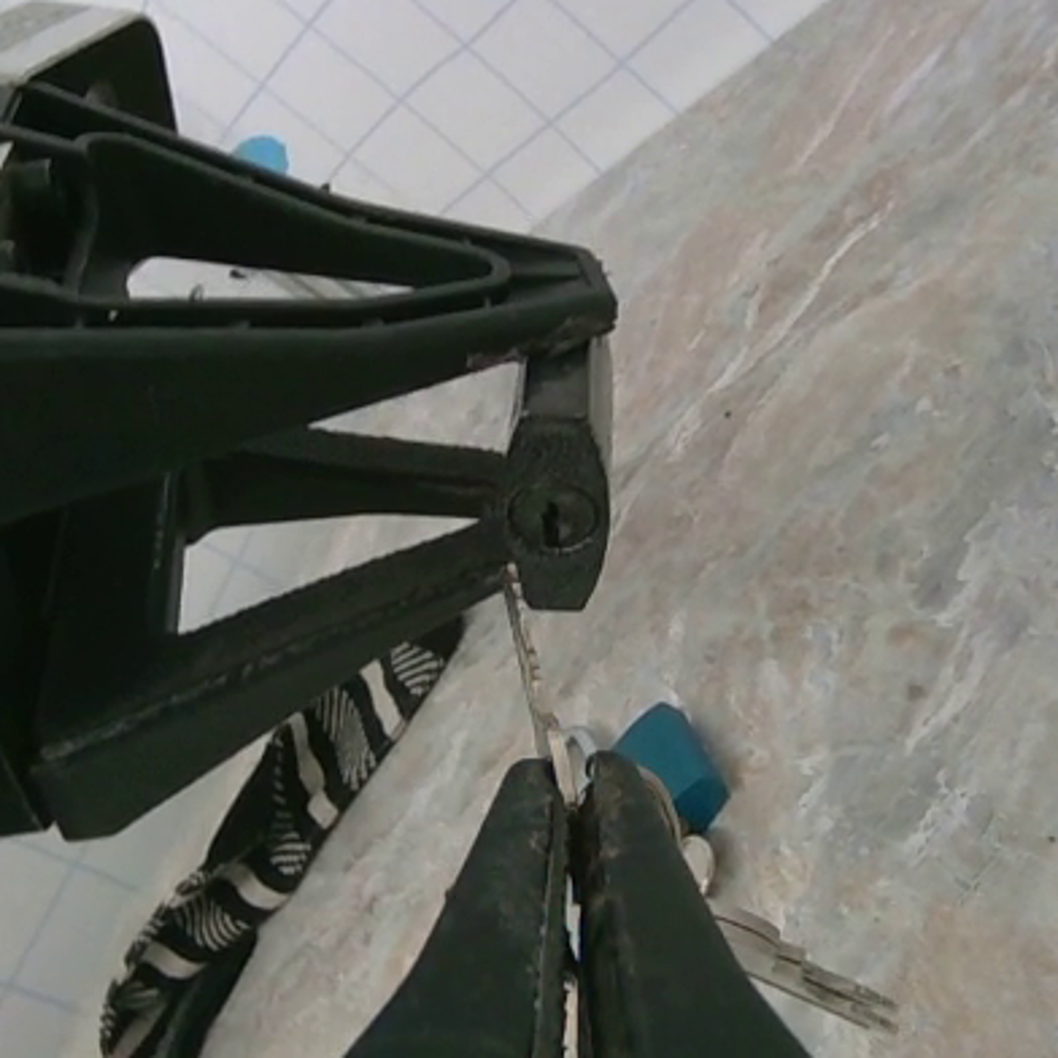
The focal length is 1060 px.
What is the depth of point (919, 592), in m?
0.261
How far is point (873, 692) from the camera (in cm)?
25.5
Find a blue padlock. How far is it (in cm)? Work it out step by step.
Pixel: (659, 743)
Edge pixels: (637, 718), (719, 809)
Size in pixels = √((719 - 637)² + (809 - 718)²) = 122 px
True size ≈ 3.4 cm
Distance from the camera = focal length · true size / size in pixels = 1060 · 3.4 / 122 = 29.5 cm
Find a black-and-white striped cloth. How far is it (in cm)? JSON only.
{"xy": [184, 959], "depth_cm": 44.7}
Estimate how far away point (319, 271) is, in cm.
13.6
